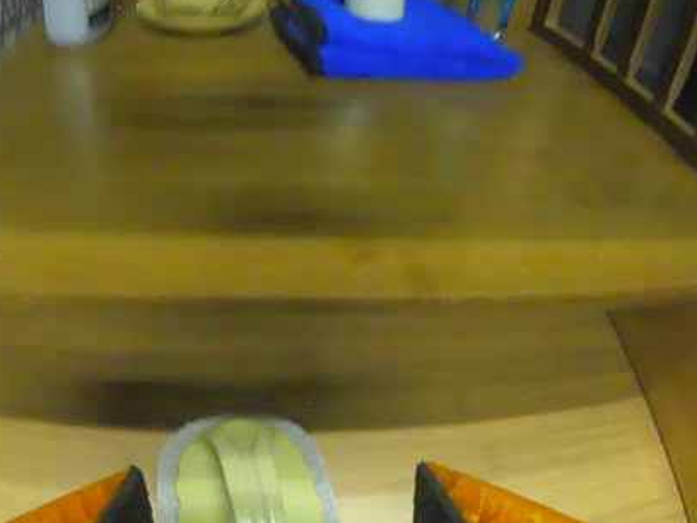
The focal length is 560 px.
How far does the saucer at pixel (x=200, y=23) sit from the surface at (x=520, y=182) in m? Answer: ~0.225 m
In this image, which is closer: the saucer at pixel (x=200, y=23) or the surface at (x=492, y=183)? Answer: The surface at (x=492, y=183)
closest to cam between the folded blue cloth at pixel (x=398, y=38) and the surface at (x=472, y=264)? Answer: The surface at (x=472, y=264)
Need depth of the surface at (x=101, y=352) from the camera. (Unit: m) Answer: ~0.279 m
I'd like to know the distance between the surface at (x=472, y=264) and the folded blue cloth at pixel (x=398, y=38). (Unit: m) Answer: ~0.194 m
From this vantage point, how far off is the surface at (x=46, y=14) in m? Answer: ~0.273 m
Camera-to-surface at (x=520, y=182) range in m? Answer: ~0.246 m
